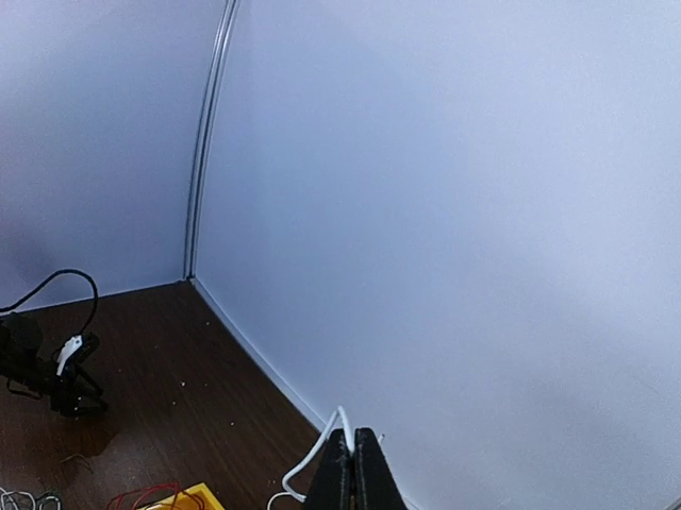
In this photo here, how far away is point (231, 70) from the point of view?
76.9 cm

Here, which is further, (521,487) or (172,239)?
(172,239)

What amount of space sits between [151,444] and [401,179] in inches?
23.98

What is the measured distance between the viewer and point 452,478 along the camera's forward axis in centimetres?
48.6

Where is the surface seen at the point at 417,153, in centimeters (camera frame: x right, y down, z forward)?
(9.7, -13.5, 47.1)

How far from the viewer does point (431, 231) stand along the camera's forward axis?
1.556ft

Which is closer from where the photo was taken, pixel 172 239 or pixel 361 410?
pixel 361 410

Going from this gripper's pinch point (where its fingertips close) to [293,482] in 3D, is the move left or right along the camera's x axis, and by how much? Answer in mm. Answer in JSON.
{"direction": "left", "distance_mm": 93}

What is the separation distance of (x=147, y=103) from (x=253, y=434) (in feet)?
2.533

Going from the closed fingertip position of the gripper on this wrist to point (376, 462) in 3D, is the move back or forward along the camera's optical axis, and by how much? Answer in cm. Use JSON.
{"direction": "back", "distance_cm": 1.9}

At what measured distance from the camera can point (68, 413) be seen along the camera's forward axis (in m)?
0.431

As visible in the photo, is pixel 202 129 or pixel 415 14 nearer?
pixel 415 14

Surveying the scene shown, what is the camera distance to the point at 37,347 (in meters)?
0.389

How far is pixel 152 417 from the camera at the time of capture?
0.562m

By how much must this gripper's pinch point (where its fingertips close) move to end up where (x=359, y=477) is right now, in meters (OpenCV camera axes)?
(0.001, -0.005, -0.023)

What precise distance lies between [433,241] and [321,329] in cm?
28.8

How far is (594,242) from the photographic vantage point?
328mm

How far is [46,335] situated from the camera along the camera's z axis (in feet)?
2.014

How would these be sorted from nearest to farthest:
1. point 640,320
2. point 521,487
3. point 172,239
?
1. point 640,320
2. point 521,487
3. point 172,239

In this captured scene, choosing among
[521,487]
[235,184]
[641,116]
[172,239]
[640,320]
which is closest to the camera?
[641,116]

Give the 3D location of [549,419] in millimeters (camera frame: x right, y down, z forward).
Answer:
(262, 214, 378)

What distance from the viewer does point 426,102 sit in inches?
17.63

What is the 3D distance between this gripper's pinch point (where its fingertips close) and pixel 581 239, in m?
0.363

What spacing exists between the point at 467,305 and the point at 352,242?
211mm

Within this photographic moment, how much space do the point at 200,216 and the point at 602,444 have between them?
3.352 feet

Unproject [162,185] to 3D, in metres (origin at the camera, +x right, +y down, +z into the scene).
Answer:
(-0.485, -0.179, 0.861)

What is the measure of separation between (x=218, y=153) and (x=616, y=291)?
860 mm
